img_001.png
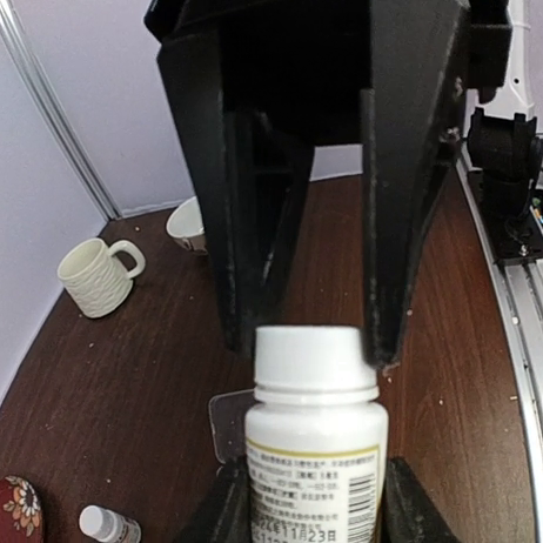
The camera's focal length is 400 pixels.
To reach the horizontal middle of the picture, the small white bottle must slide right.
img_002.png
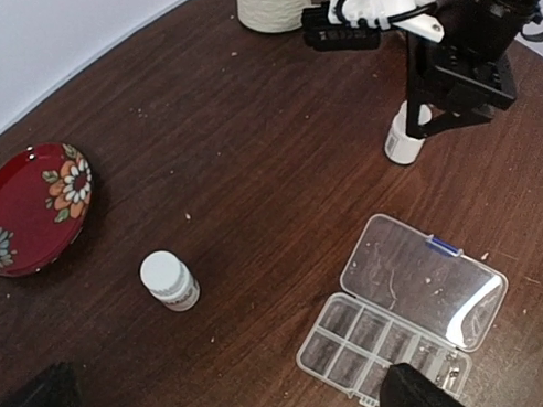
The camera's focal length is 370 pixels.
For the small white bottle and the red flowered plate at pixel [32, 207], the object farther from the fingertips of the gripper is the red flowered plate.
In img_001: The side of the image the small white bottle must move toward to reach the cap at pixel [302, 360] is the right.
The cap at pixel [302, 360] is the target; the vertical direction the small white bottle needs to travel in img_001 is up.
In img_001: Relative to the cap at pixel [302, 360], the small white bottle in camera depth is farther.
